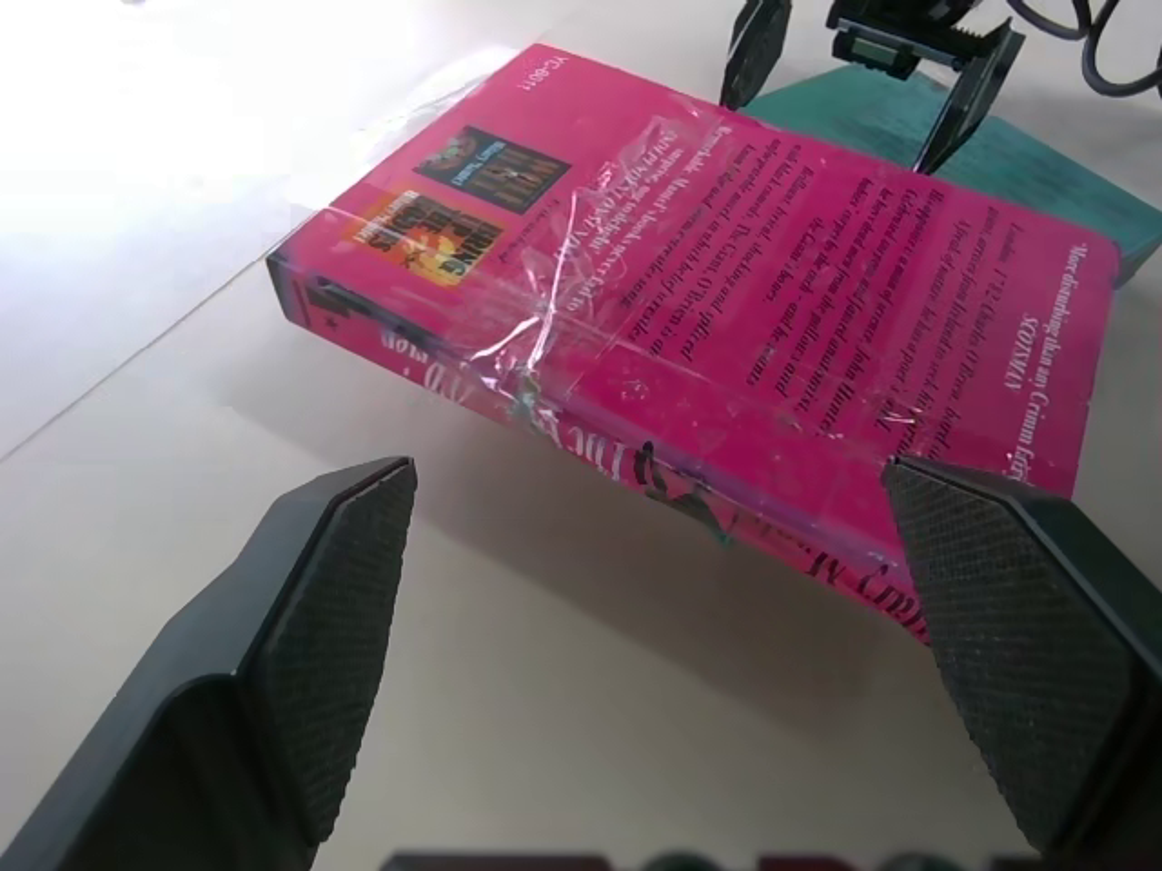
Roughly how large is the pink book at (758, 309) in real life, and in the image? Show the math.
Real span ~ 22.9 cm
Edges: (416, 137), (1075, 469)
Apparent span = sqrt((1075 - 416)**2 + (469 - 137)**2) = 738 px
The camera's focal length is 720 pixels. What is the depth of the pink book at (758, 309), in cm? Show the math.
Depth = focal length * real span / apparent span = 720 * 22.9 / 738 = 22.3 cm
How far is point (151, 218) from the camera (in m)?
0.297
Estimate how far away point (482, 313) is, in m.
0.206
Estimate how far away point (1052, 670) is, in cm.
6.8
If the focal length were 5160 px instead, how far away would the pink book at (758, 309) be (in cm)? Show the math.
Depth = focal length * real span / apparent span = 5160 * 22.9 / 738 = 160.1 cm
